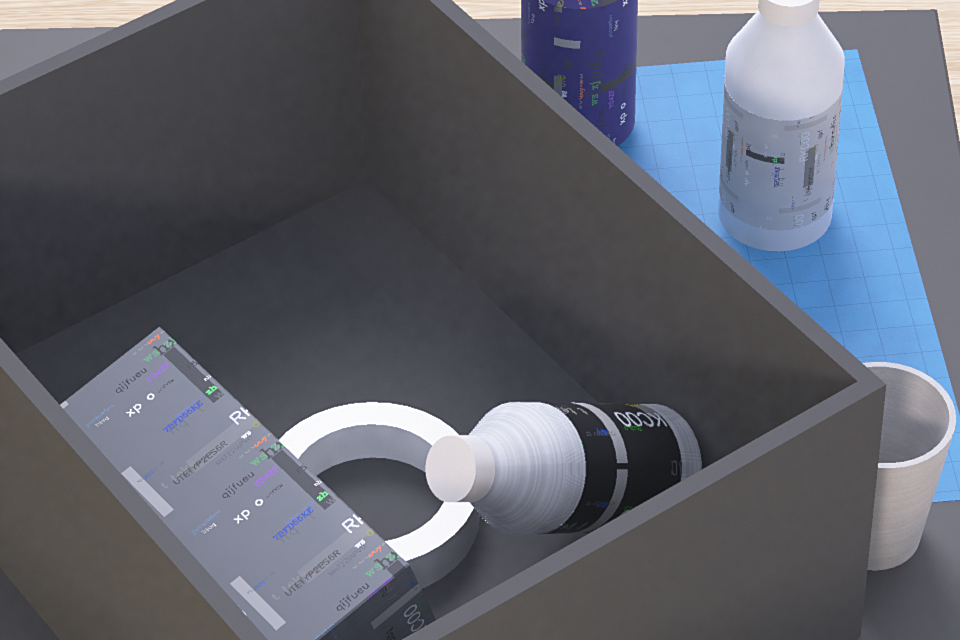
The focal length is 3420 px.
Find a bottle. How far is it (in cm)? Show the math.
Position in the image: (780, 127)
Edges: (722, 121), (838, 128)
Size in the image = √((838 - 722)² + (128 - 121)²) = 116 px
Real size ≈ 5.9 cm
Distance = focal length · real size / size in the image = 3420 · 5.9 / 116 = 173.9 cm
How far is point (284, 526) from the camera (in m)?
1.503
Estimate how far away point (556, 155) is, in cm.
161.3
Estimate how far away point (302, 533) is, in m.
1.498
